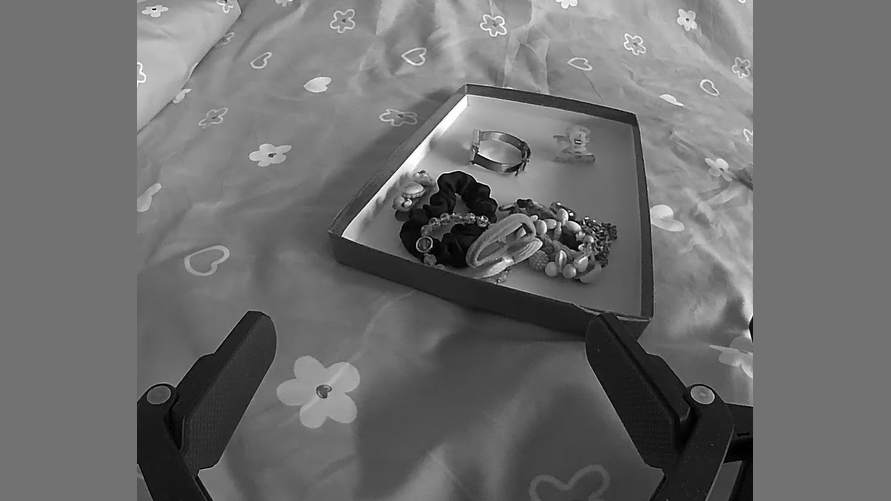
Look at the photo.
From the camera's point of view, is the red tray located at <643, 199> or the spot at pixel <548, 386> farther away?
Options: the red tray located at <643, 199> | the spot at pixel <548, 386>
the red tray located at <643, 199>
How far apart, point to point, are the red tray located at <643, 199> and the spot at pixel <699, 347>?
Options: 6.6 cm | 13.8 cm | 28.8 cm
13.8 cm
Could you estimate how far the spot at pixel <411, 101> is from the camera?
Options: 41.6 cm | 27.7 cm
41.6 cm
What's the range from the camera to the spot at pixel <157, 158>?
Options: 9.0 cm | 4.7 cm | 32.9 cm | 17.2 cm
32.9 cm
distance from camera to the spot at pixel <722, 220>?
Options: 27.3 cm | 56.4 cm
27.3 cm
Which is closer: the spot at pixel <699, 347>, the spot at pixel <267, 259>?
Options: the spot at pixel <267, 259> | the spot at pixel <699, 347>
the spot at pixel <699, 347>
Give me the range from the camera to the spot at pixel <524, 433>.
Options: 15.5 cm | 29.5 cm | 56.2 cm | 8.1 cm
15.5 cm
